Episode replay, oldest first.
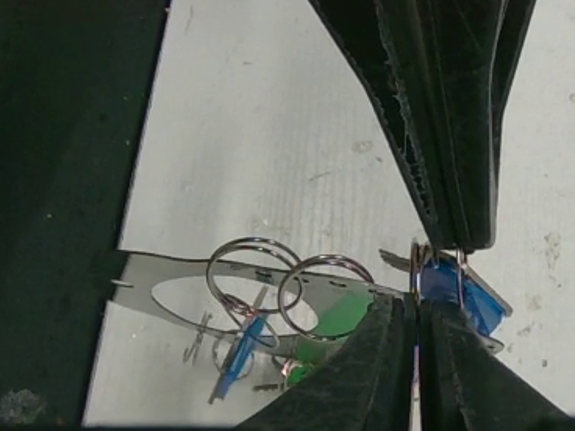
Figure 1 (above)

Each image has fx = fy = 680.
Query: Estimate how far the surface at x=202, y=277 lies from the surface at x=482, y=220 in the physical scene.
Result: Around 22.3 centimetres.
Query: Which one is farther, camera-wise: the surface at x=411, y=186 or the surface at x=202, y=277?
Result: The surface at x=202, y=277, I'd say.
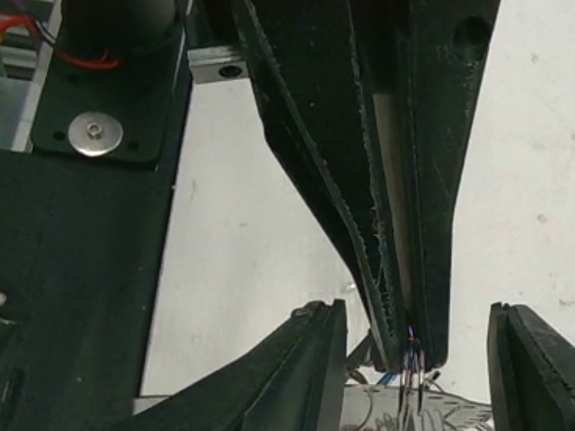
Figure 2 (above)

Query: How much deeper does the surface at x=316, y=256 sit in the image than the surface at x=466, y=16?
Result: It's 29.4 centimetres deeper.
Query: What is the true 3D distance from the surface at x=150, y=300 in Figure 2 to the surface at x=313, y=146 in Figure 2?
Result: About 27.9 centimetres, straight-line.
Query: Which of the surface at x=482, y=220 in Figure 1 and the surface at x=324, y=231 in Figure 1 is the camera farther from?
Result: It's the surface at x=324, y=231 in Figure 1.
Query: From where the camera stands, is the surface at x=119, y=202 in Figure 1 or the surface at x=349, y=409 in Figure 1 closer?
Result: Should be the surface at x=349, y=409 in Figure 1.
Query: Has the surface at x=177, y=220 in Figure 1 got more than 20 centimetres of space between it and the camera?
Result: Yes
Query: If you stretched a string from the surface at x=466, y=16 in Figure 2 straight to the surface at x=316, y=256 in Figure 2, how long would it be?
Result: My estimate is 30.1 centimetres.
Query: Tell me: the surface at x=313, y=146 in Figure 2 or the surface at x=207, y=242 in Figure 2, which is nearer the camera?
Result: The surface at x=313, y=146 in Figure 2 is closer.
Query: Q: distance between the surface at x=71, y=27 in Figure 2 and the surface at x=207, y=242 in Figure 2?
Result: About 15.5 centimetres.
